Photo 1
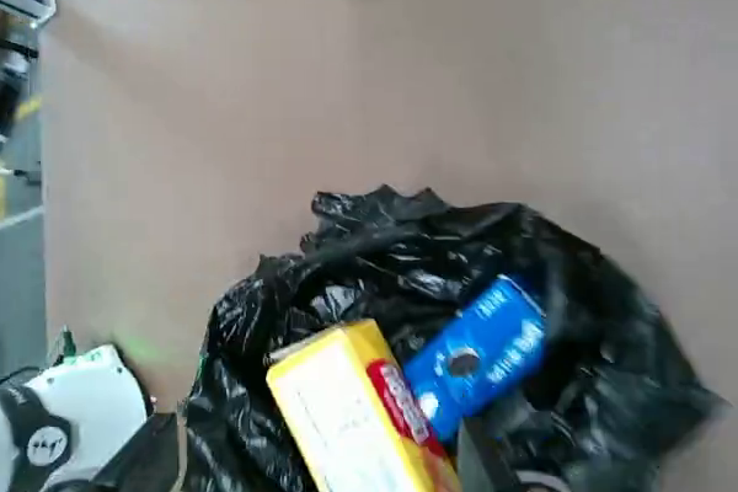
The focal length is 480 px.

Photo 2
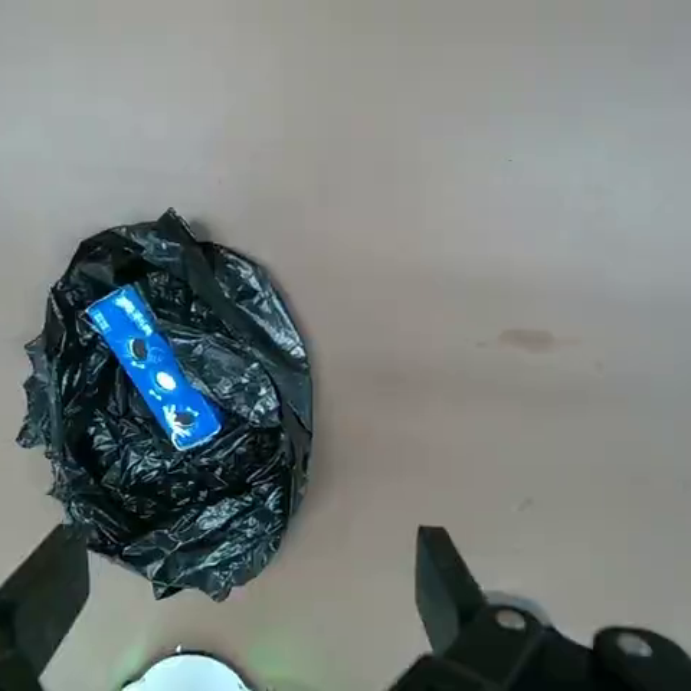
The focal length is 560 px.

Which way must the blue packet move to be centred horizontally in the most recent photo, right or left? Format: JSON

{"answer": "right"}

